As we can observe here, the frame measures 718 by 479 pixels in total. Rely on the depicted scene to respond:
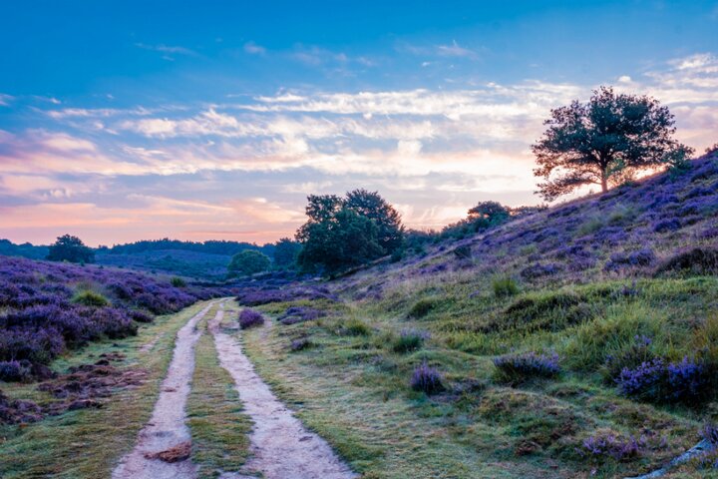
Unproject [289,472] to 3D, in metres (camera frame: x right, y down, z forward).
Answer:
(-0.93, 3.12, 5.77)

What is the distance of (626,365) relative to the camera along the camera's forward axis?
7.61 metres

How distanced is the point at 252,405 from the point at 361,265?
55211 millimetres

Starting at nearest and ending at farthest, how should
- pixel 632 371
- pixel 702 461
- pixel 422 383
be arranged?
pixel 702 461
pixel 632 371
pixel 422 383

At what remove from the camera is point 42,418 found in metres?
8.07

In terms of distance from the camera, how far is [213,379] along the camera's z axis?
1116 centimetres

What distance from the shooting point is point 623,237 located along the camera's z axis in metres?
19.8

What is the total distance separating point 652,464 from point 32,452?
8336 mm

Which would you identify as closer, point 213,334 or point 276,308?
point 213,334

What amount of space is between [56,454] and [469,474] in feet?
19.4

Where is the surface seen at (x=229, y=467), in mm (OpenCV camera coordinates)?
(-1763, 3110, 5875)

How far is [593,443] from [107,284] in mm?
30621

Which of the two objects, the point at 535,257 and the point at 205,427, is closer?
the point at 205,427

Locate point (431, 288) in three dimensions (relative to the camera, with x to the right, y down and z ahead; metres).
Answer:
(3.66, 2.50, 21.81)

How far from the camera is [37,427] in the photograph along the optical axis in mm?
7496

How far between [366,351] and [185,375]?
506cm

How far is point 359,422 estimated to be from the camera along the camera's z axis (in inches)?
304

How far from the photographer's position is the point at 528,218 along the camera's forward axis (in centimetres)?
4600

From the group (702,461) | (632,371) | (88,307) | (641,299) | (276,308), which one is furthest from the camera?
(276,308)

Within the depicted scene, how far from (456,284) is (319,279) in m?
50.3

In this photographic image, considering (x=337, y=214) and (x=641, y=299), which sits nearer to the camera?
(x=641, y=299)

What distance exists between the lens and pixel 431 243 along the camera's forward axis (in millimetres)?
65438

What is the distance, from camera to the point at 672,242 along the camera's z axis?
15.7 m
